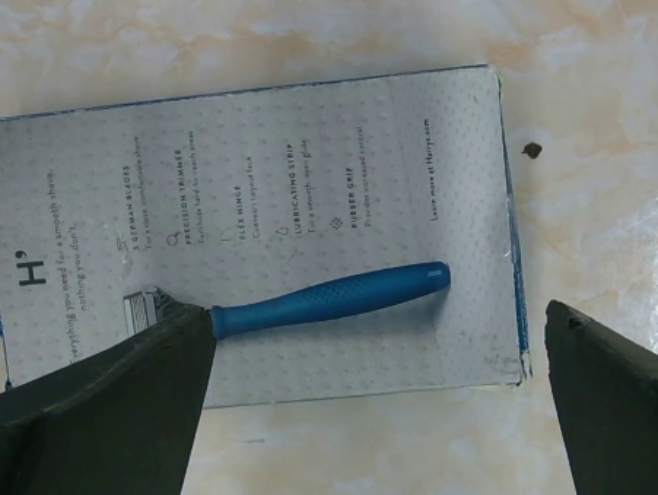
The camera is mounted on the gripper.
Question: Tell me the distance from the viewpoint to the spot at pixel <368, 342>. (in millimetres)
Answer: 202

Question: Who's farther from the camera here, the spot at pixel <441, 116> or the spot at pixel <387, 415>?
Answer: spot at pixel <387, 415>

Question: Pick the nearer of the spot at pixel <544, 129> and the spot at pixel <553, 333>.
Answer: spot at pixel <553, 333>

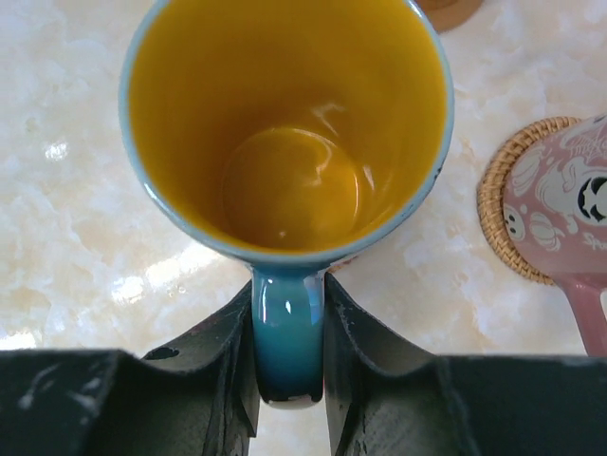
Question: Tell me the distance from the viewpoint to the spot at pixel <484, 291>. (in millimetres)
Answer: 219

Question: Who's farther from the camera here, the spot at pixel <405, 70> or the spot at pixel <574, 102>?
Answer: spot at pixel <574, 102>

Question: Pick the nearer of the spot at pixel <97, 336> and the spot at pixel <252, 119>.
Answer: spot at pixel <252, 119>

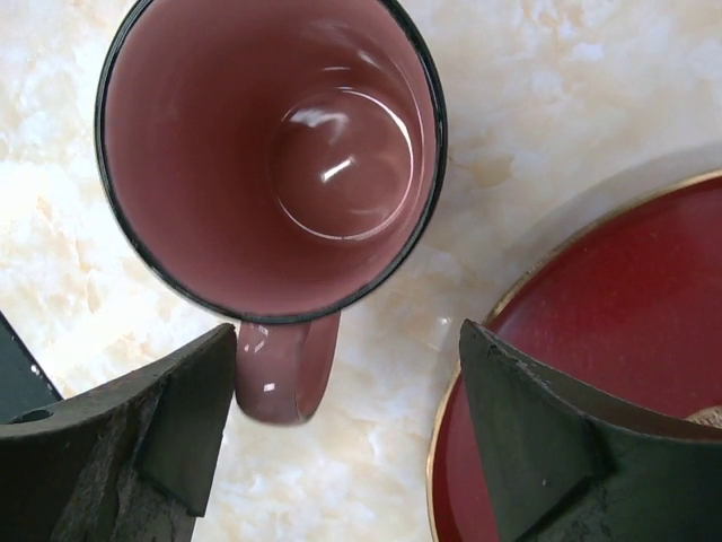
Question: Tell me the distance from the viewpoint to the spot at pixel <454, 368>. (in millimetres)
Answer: 230

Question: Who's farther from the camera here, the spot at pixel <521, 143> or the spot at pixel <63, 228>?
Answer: spot at pixel <63, 228>

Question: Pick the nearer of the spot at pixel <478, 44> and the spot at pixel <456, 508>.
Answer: spot at pixel <478, 44>

